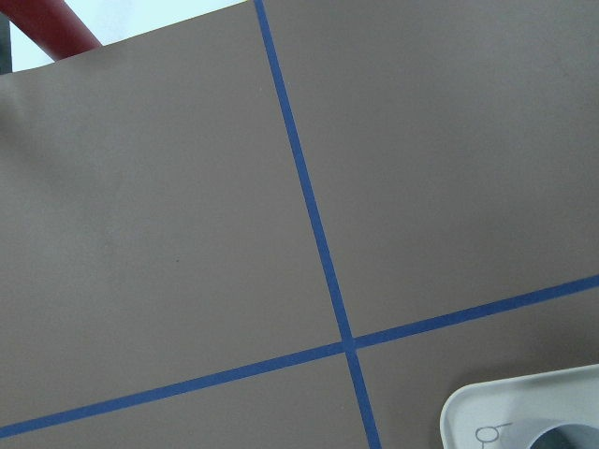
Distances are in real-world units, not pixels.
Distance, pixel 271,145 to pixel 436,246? 19.4 centimeters
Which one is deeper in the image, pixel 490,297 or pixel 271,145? pixel 271,145
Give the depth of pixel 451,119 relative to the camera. 43.6 centimeters
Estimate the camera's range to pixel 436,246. 40.6 centimeters
